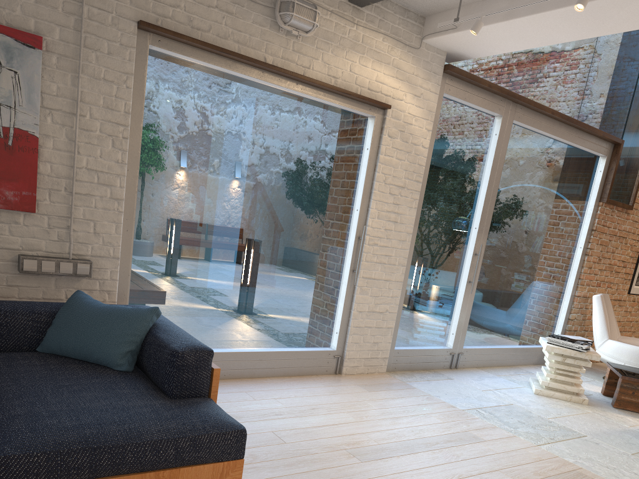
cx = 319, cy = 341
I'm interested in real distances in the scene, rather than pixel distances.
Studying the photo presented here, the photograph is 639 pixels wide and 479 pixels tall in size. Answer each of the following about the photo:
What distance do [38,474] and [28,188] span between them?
192 cm

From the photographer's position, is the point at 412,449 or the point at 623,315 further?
the point at 623,315

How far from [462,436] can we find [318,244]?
192 cm

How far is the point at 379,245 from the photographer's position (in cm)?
476

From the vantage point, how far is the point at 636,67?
624 cm

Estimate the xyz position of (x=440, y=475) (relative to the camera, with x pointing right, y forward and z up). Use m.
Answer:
(0.71, 3.18, -0.79)

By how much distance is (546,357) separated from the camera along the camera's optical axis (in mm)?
5331

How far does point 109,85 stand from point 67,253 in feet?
3.40

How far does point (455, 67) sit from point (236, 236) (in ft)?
7.97

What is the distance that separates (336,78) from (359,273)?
5.06 feet

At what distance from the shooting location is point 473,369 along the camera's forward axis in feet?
19.6

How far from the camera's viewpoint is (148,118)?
3.51m

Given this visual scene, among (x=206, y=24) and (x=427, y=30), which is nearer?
(x=206, y=24)

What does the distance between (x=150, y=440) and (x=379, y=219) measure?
312cm

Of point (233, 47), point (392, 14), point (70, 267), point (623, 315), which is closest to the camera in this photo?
point (70, 267)

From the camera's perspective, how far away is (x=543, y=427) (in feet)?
14.3

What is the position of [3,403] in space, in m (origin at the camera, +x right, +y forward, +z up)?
(-1.30, 2.24, -0.26)

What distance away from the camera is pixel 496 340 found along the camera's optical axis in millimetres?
6252

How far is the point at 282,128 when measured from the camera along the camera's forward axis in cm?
406

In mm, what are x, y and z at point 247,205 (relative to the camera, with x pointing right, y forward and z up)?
(-538, 4064, 1012)

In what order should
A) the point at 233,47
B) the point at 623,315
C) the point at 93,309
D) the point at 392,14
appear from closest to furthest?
the point at 93,309 < the point at 233,47 < the point at 392,14 < the point at 623,315

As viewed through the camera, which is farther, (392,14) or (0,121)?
(392,14)

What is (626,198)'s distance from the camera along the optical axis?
22.2ft
